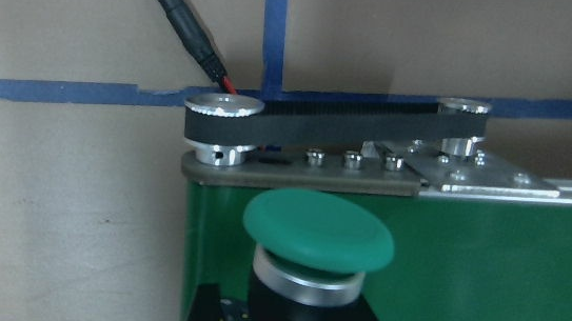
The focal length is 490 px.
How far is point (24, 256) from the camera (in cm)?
24.7
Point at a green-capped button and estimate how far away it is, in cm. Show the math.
Position in the image: (317, 231)
Opposite edges: (244, 212), (393, 249)
Span in pixels = √((393 - 244)² + (249 - 212)²) = 154 px
Physical span ≈ 4.3 cm
Distance from the camera = focal length × physical span / span in pixels = 490 × 4.3 / 154 = 13.7 cm
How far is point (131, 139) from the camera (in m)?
0.233
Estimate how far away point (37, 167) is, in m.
0.234
